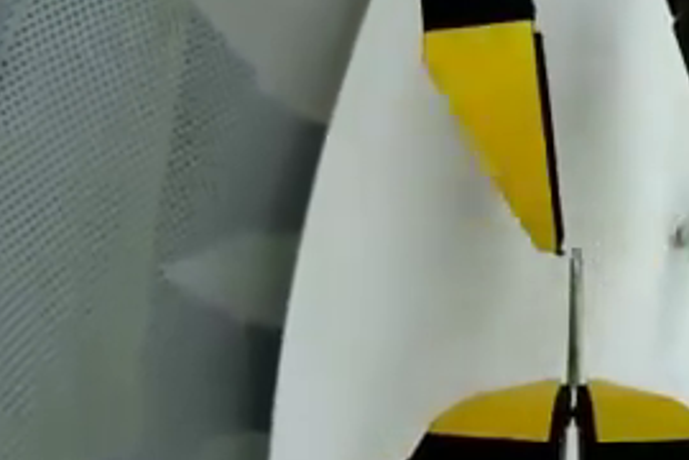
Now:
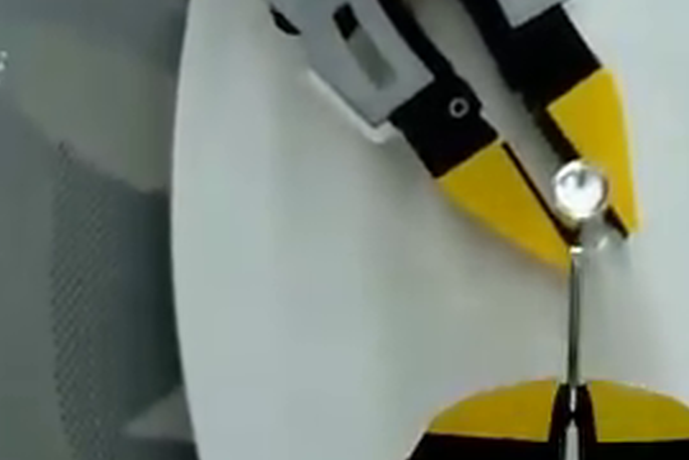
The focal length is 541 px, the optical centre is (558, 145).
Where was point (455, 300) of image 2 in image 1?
[581, 255]
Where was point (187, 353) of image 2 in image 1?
[312, 228]
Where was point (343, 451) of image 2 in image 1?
[439, 349]
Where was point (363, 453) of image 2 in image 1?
[457, 356]
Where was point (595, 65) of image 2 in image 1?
moved
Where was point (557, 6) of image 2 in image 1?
moved
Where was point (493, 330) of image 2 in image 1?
[603, 287]
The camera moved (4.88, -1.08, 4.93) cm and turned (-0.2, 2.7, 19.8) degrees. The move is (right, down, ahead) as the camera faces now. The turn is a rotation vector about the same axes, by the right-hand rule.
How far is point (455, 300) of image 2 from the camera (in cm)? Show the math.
Match in image 1: (581, 255)
Lens distortion: small
Corrected for the turn = (581, 255) rotated by (0.2, -2.7, -19.8) degrees = (591, 243)
Parallax in x = 591 - 455 = 136 px
Pixels from centre = 591 - 558 = 33 px
Depth = (focal length × move right - pixels from centre × move ahead) / parallax = (541 × 4.88 - 33 × 4.93) / 136 = (2640.08 - 162.69) / 136 = 2477.39 / 136 = 18.2 cm
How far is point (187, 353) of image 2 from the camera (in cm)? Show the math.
Match in image 1: (312, 228)
Lens distortion: too large to triangulate
Estimated depth ≈ 17.0 cm
